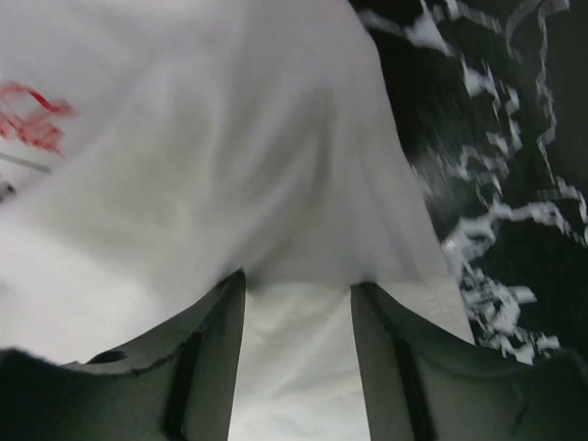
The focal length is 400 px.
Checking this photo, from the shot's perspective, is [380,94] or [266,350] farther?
[266,350]

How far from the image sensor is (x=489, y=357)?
7.3 cm

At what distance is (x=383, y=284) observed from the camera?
145 mm

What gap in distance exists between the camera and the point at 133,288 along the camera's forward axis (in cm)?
15.4

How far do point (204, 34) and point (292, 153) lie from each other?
4.4cm

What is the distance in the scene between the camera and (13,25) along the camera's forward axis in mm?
128

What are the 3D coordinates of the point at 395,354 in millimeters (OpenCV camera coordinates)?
(21, 28, 81)

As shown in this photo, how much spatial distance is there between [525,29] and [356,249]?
0.273 ft

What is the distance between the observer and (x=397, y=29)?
0.384 feet

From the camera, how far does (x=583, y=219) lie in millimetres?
133

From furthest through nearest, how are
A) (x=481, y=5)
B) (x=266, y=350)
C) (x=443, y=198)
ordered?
(x=266, y=350) → (x=443, y=198) → (x=481, y=5)

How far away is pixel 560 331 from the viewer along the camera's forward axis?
0.493ft

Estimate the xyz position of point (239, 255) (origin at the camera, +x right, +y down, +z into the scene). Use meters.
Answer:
(-0.019, 0.013, 0.143)

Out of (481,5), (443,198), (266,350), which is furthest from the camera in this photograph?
(266,350)

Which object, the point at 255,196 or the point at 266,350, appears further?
the point at 266,350

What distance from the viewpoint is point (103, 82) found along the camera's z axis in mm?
130

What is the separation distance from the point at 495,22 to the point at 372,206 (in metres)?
0.064

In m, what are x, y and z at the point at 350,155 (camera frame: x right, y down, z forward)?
(0.018, -0.021, 0.130)

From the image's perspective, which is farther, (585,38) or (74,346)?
(74,346)

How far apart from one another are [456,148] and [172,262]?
0.107 meters

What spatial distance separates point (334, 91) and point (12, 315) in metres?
0.156

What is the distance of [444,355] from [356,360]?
9.3cm

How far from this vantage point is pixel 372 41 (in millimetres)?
118
